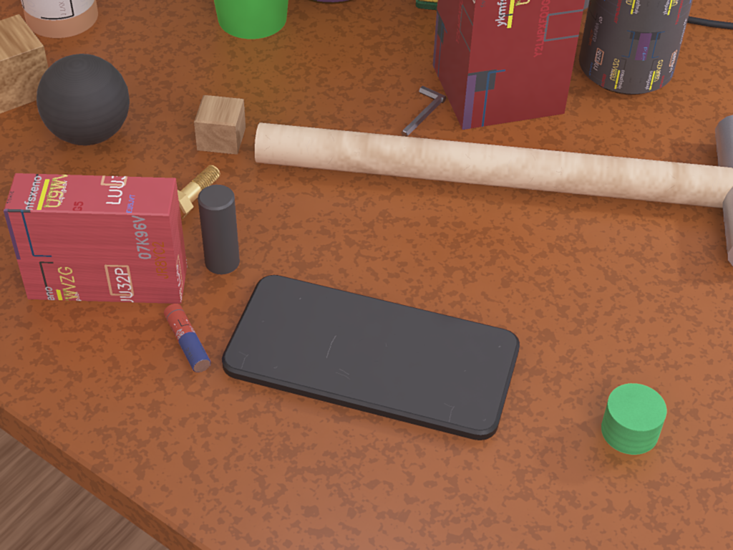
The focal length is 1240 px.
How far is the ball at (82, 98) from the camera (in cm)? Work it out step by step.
Real size ≈ 5.5 cm
Edge pixels: (50, 66), (115, 132)
Size in the image = √((115 − 50)² + (132 − 66)²) = 93 px
Depth = focal length × real size / size in the image = 1240 × 5.5 / 93 = 73.3 cm
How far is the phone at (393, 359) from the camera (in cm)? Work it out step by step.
Real size ≈ 15.2 cm
Edge pixels: (239, 320), (508, 389)
Size in the image = √((508 − 239)² + (389 − 320)²) = 278 px
Depth = focal length × real size / size in the image = 1240 × 15.2 / 278 = 67.8 cm
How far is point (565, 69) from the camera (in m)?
0.79
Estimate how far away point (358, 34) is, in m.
0.88
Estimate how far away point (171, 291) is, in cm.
69.6
